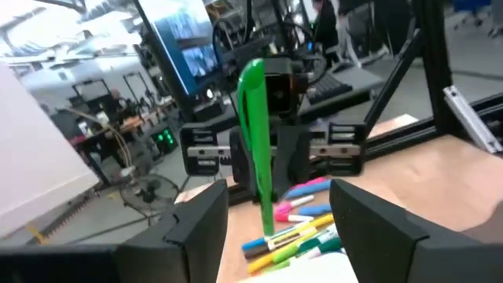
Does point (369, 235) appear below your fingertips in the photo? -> Yes
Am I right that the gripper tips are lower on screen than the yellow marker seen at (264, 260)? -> No
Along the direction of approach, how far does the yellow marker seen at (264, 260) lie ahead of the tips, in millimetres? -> Roughly 240 millimetres
